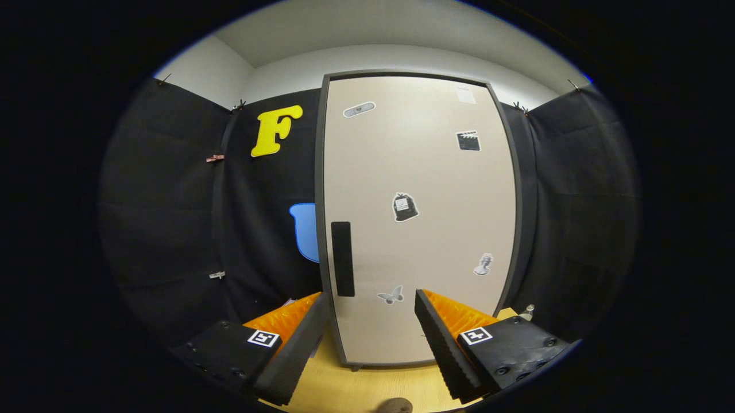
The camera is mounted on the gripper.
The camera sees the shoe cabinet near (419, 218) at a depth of 29 cm.
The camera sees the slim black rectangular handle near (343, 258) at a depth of 31 cm.
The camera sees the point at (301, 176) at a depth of 78 cm.
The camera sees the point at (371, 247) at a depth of 30 cm.
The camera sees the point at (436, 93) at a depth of 27 cm.
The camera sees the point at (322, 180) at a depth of 30 cm.
